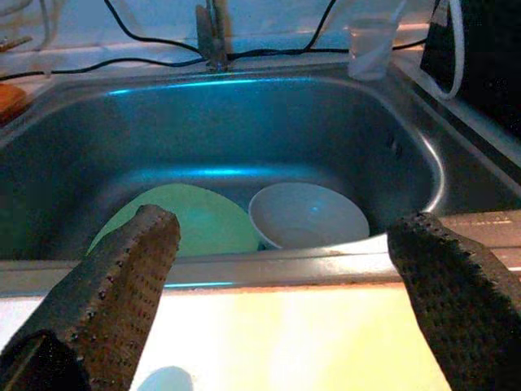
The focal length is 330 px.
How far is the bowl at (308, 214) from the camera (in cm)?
46.8
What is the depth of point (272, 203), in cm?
47.0
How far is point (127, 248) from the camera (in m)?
0.071
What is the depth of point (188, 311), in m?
0.183
